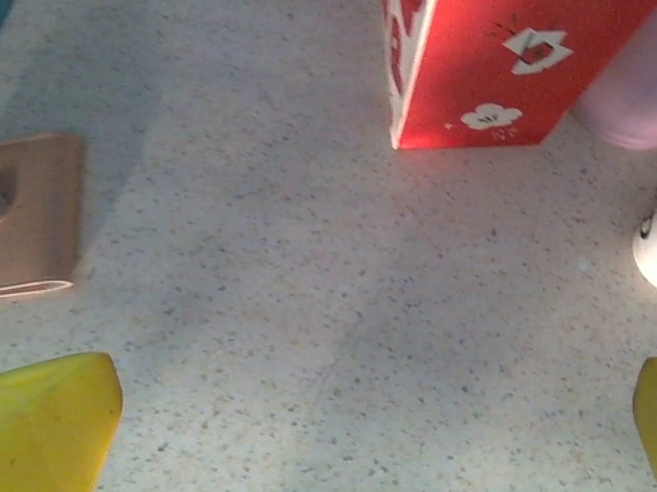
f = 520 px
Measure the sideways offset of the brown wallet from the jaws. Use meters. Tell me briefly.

0.232 m left, approximately.

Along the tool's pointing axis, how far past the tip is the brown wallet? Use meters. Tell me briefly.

Estimated 0.216 m.

